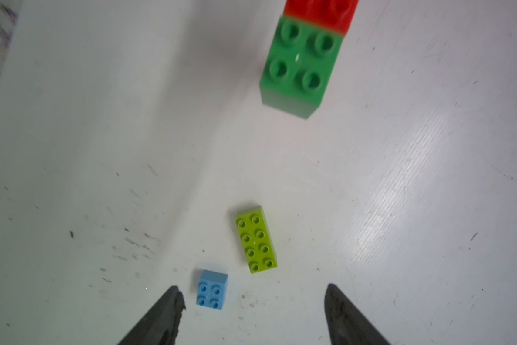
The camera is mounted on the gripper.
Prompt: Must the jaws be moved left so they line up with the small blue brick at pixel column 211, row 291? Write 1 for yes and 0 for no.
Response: 1

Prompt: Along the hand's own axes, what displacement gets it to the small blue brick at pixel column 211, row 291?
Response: It's 1.9 inches left, 5.0 inches down and 3.7 inches forward in the gripper's frame.

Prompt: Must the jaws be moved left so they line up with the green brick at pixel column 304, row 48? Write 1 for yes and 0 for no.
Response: 0

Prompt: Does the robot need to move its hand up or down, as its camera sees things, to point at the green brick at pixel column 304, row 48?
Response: Up, in the camera frame.

